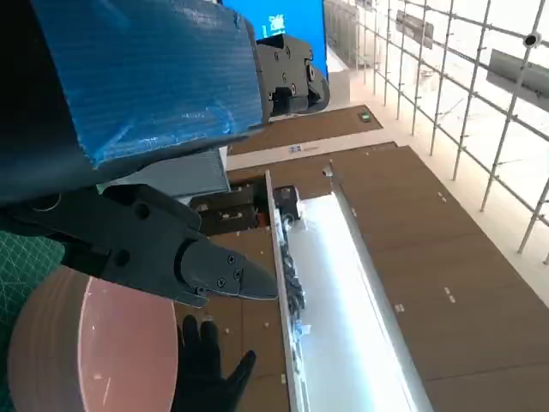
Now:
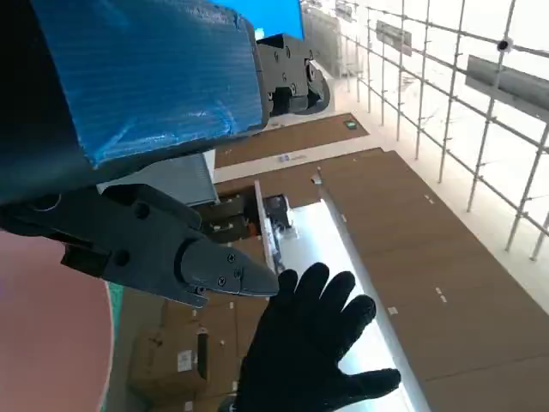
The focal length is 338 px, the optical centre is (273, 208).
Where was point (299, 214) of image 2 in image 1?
[309, 206]
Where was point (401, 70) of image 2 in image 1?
[420, 63]
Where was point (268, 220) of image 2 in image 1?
[277, 211]
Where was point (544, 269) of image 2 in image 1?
out of view
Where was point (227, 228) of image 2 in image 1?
[236, 217]
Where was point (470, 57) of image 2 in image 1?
[494, 51]
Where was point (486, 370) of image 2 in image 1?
[492, 373]
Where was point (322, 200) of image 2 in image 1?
[332, 193]
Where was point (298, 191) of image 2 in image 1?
[308, 183]
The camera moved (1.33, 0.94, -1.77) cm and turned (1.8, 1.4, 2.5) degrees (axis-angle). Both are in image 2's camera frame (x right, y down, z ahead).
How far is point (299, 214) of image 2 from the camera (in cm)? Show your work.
Same point in image 1: (309, 206)
Lens distortion: small
With the camera's turn undone = (309, 206) rotated by (-1.8, -1.4, -2.5) degrees = (301, 215)
Disparity in x = 301 − 299 = 2 px, too small to triangulate
Depth ≈ 318.7 cm
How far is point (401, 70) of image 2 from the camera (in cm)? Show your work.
Same point in image 1: (420, 63)
Lens distortion: small
With the camera's turn undone = (420, 63) rotated by (-1.8, -1.4, -2.5) degrees = (402, 71)
Disparity in x = 402 − 401 = 1 px, too small to triangulate
Depth ≈ 386.5 cm
